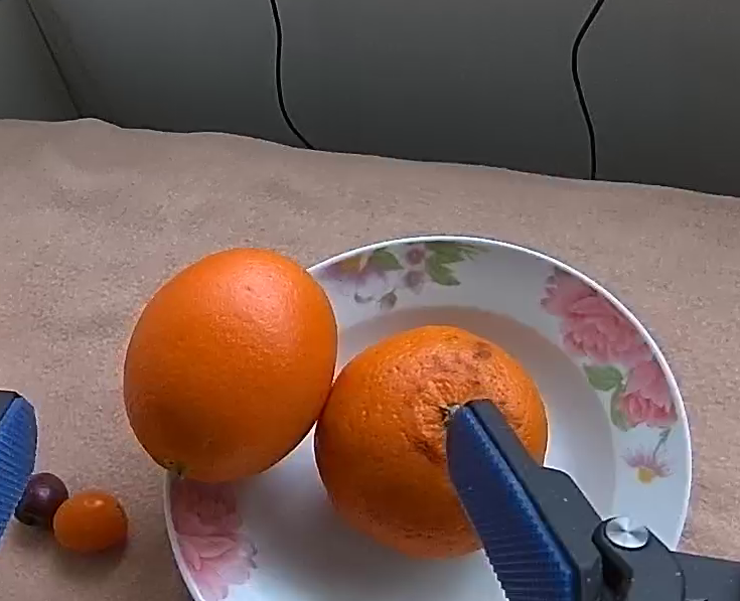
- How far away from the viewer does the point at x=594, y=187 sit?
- Approximately 0.307 m.
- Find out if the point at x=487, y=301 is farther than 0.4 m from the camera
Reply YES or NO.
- NO.
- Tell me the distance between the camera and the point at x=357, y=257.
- Approximately 0.254 m.
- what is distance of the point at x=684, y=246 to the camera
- Approximately 0.279 m.
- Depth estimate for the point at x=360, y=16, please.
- Approximately 0.411 m.
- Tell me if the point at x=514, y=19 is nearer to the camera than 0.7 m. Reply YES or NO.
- YES.
